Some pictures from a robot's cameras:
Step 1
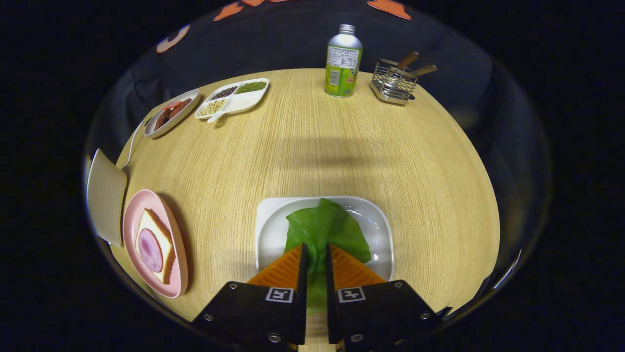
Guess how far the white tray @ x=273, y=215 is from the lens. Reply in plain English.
The estimated depth of the white tray @ x=273, y=215 from the camera is 6.3 inches.
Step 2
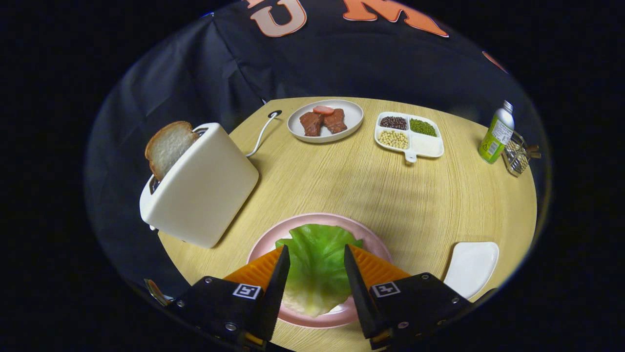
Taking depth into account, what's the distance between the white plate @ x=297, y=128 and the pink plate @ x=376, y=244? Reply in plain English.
The distance from the white plate @ x=297, y=128 to the pink plate @ x=376, y=244 is 14.4 inches.
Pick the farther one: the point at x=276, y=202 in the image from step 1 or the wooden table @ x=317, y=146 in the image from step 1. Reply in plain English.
Of the point at x=276, y=202 in the image from step 1 and the wooden table @ x=317, y=146 in the image from step 1, the one with the larger depth is the wooden table @ x=317, y=146 in the image from step 1.
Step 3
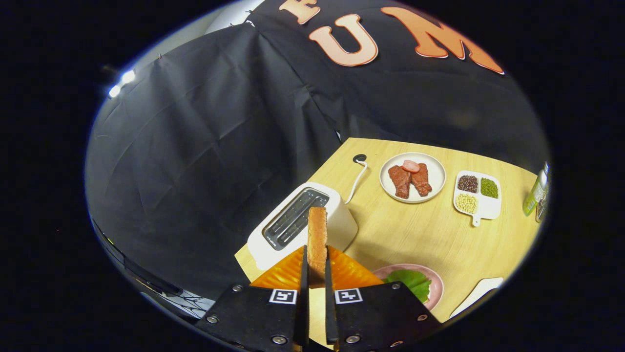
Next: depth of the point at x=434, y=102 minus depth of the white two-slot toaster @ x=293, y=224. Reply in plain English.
The depth gap between the white two-slot toaster @ x=293, y=224 and the farther point at x=434, y=102 is 4.6 inches.
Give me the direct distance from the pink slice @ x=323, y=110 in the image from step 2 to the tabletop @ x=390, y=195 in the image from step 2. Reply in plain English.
Straight-line distance, the pink slice @ x=323, y=110 in the image from step 2 to the tabletop @ x=390, y=195 in the image from step 2: 12.1 inches.
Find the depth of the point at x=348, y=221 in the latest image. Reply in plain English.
From where the picture was taken, the point at x=348, y=221 in the latest image is about 12.6 inches away.
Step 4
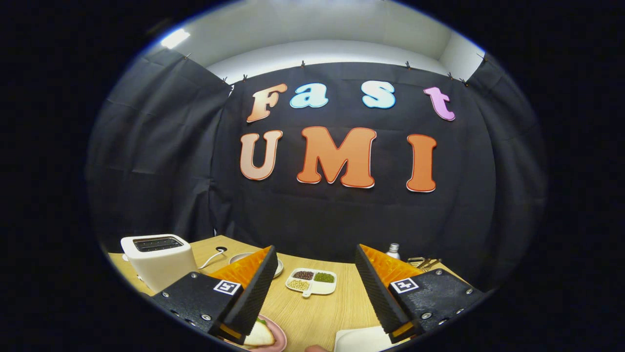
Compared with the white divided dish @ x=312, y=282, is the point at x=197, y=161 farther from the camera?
yep
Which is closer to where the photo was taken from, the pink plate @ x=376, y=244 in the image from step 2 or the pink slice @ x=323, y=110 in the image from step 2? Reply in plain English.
When the pink plate @ x=376, y=244 in the image from step 2 and the pink slice @ x=323, y=110 in the image from step 2 are compared by distance to the camera, the closer is the pink plate.
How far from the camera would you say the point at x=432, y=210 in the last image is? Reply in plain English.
From where the picture was taken, the point at x=432, y=210 in the last image is about 22.9 inches away.
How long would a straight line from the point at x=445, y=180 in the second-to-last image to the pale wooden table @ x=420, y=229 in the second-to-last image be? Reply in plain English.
Taking depth into account, the point at x=445, y=180 in the second-to-last image and the pale wooden table @ x=420, y=229 in the second-to-last image are 6.7 inches apart.
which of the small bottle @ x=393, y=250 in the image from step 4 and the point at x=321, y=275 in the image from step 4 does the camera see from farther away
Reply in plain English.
For the small bottle @ x=393, y=250 in the image from step 4 versus the point at x=321, y=275 in the image from step 4, the deeper object is the point at x=321, y=275 in the image from step 4.
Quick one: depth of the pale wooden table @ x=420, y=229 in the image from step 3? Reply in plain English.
The distance from the camera to the pale wooden table @ x=420, y=229 in the image from step 3 is 12.2 inches.
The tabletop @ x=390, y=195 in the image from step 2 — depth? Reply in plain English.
Measured from the camera, the tabletop @ x=390, y=195 in the image from step 2 is 9.7 inches away.
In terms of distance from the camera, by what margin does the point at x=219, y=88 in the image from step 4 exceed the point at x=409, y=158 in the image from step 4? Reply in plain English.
The front-to-back separation from the point at x=409, y=158 in the image from step 4 back to the point at x=219, y=88 in the image from step 4 is 11.3 inches.
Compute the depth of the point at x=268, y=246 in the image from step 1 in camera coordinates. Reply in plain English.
From the lens, the point at x=268, y=246 in the image from step 1 is about 5.8 inches away.
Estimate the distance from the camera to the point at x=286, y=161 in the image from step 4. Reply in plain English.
Along the camera's viewing axis, the point at x=286, y=161 in the image from step 4 is 32.1 inches out.
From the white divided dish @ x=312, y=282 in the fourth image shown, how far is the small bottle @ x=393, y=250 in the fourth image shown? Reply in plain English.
The vector from the white divided dish @ x=312, y=282 in the fourth image shown to the small bottle @ x=393, y=250 in the fourth image shown has a length of 10.9 inches.
